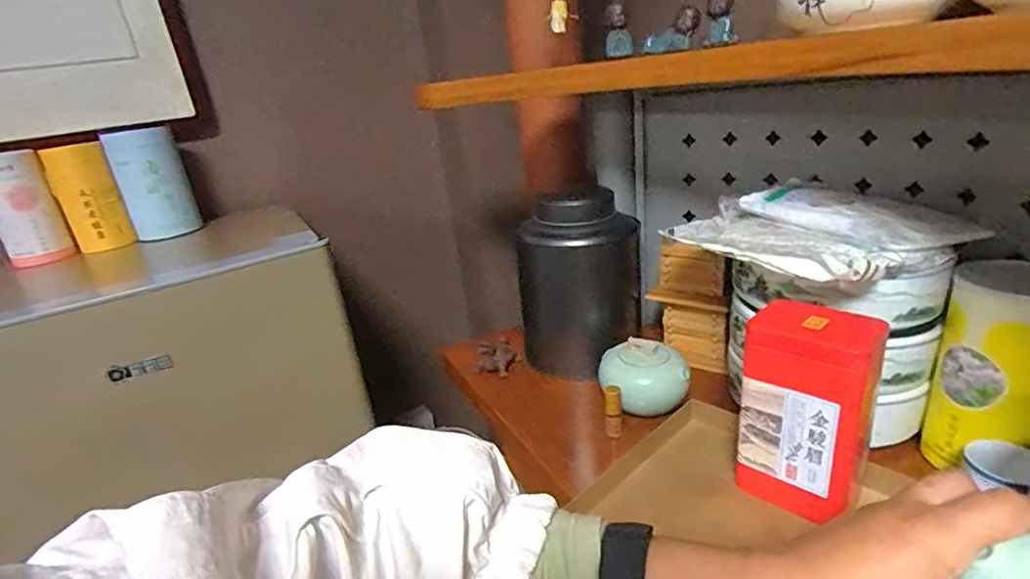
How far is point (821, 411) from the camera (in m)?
0.45
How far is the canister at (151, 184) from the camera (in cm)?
88.4
